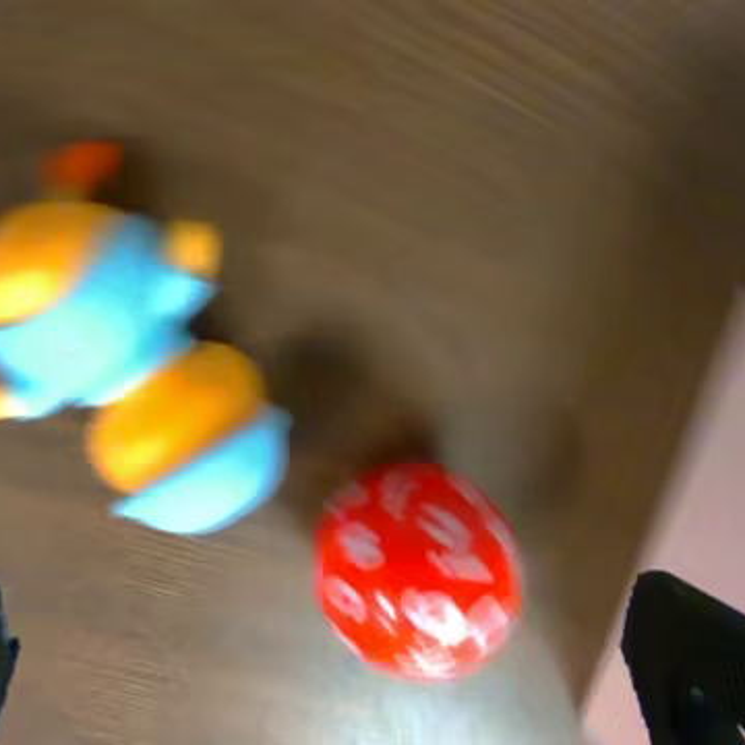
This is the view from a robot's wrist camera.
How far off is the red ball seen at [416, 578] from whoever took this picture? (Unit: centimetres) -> Roughly 18.6 centimetres from the viewpoint.
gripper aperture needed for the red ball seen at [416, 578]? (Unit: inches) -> 2.4 inches, roughly.
